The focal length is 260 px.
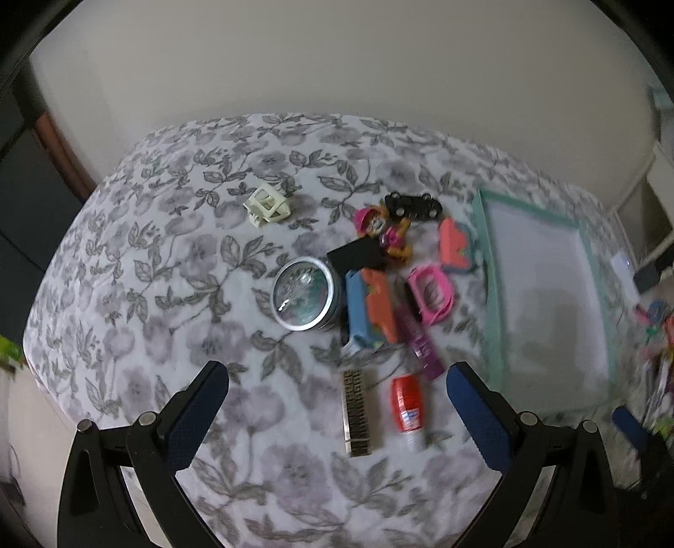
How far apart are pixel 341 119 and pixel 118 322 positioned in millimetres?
516

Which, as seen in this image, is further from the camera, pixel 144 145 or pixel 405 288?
pixel 144 145

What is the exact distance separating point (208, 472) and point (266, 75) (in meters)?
0.671

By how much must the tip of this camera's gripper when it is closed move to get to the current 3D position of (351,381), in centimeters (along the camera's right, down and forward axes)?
(1.4, 4.6, 8.9)

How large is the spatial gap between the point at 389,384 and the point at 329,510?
0.139m

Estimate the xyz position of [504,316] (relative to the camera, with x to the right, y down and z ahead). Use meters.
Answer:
(0.193, 0.030, 0.252)

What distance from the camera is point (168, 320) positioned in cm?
26.0

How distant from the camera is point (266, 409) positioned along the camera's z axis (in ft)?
0.723

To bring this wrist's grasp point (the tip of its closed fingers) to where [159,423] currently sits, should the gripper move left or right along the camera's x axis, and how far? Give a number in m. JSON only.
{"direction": "left", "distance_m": 0.056}

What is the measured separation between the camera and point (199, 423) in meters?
0.076

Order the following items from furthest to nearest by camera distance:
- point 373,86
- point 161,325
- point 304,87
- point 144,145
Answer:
point 144,145 > point 304,87 > point 373,86 > point 161,325

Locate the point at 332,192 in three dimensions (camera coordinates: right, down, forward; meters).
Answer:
(-0.004, -0.134, 0.338)

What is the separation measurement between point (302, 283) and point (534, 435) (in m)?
0.210

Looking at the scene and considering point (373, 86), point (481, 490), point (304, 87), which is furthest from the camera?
point (304, 87)

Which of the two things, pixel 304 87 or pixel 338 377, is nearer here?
pixel 338 377

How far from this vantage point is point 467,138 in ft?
1.343

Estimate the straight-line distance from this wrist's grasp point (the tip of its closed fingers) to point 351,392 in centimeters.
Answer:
10.2

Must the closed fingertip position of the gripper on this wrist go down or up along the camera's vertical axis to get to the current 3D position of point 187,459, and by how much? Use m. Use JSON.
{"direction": "down", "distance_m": 0.023}

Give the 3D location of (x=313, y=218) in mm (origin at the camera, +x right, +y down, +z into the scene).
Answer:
(-29, -90, 318)

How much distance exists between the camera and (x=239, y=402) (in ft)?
0.732

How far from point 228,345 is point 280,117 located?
46.7cm

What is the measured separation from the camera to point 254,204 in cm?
30.7

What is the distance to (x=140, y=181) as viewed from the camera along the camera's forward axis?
1.287 feet

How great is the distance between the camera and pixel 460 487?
177 mm

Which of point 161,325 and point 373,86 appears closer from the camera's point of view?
point 161,325

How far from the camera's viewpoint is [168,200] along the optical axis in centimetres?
35.3

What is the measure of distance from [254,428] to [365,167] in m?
0.362
